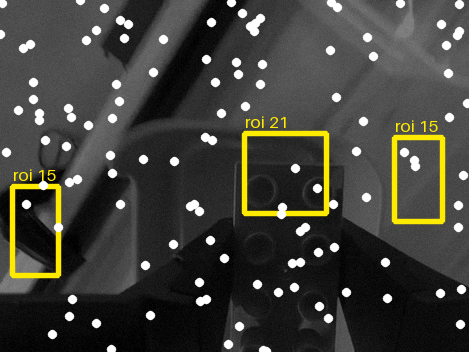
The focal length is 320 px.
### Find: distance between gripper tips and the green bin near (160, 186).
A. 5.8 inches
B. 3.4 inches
A

